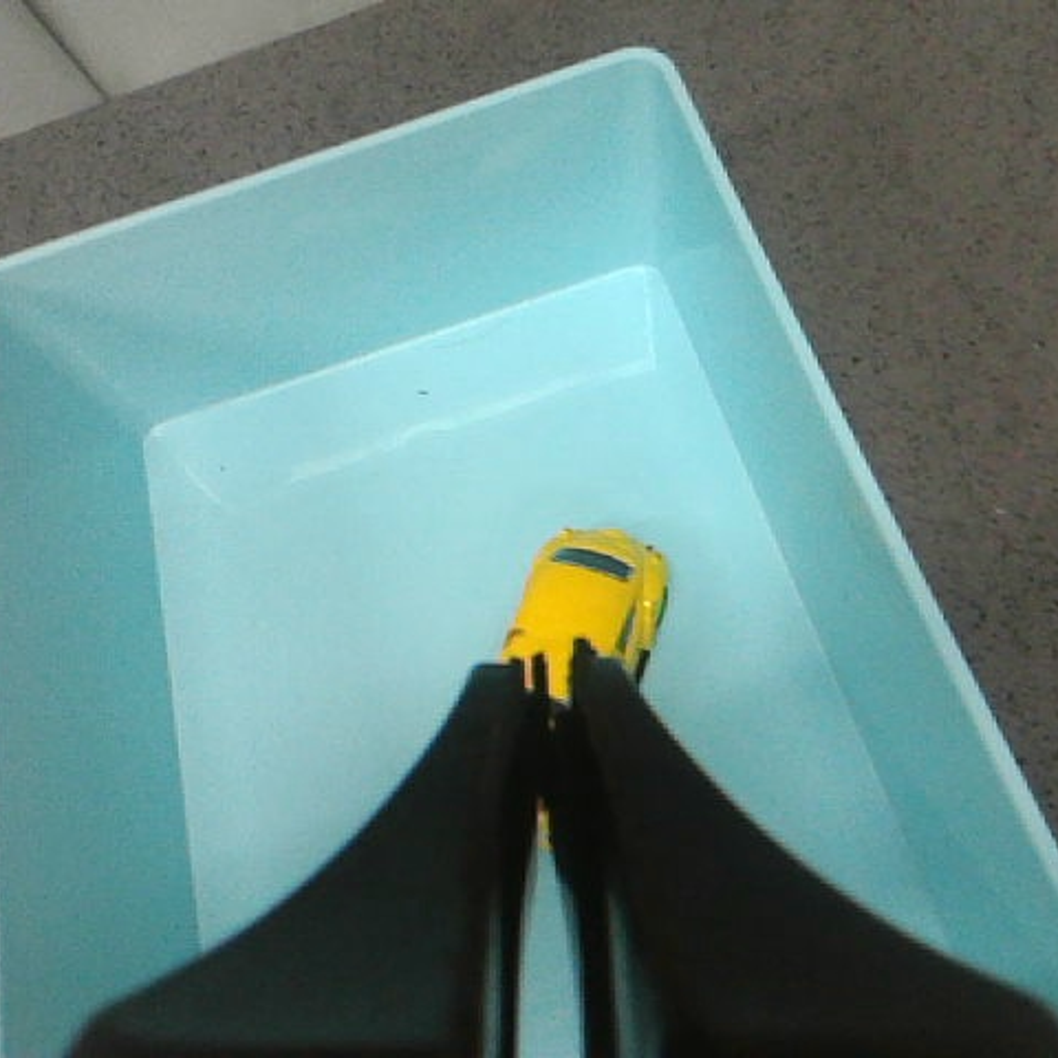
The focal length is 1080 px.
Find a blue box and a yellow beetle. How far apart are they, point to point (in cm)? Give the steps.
Blue box: at (289, 408), depth ≈ 43.3 cm
Yellow beetle: at (598, 585), depth ≈ 33.8 cm
Offset across the image ≈ 13.4 cm
Depth offset = 43.3 - 33.8 = 9.5 cm
Straight-line distance = √(offset across the image² + depth offset²) = √(13.4² + 9.5²) = 16.4 cm
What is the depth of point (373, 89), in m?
0.511
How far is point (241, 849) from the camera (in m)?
0.360
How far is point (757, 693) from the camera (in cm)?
35.3
